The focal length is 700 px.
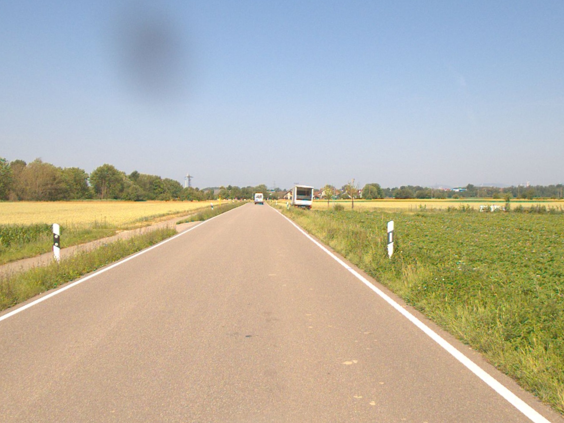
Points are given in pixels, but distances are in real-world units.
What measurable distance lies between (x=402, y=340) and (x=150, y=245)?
17.0 metres

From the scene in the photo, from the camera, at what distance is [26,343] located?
7759 mm

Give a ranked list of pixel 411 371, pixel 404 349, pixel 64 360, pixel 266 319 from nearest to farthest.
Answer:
pixel 411 371 < pixel 64 360 < pixel 404 349 < pixel 266 319

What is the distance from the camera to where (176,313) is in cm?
933

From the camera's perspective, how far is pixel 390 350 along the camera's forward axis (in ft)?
23.4

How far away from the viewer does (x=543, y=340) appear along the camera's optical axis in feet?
21.3

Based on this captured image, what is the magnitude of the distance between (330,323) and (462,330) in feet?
5.19

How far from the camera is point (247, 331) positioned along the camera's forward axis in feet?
26.2

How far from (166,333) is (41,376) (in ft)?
6.33

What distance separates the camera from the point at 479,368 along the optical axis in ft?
21.3

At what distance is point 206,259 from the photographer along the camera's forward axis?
1769 cm

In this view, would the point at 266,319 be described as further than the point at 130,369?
Yes

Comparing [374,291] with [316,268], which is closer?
[374,291]

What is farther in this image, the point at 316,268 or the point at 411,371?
the point at 316,268

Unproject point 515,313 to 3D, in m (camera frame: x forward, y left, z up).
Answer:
(7.60, -2.51, -1.05)

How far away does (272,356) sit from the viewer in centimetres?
675

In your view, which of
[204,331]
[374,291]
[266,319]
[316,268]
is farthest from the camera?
[316,268]

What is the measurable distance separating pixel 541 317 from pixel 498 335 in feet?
1.78

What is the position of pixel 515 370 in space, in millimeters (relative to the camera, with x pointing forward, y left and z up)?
(6391, -2109, -1370)

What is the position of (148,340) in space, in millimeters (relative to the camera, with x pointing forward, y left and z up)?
(7642, 1446, -1339)

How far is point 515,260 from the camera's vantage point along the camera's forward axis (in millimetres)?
18369

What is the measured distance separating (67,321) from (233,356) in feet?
10.4

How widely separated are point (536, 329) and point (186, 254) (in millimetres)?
13684
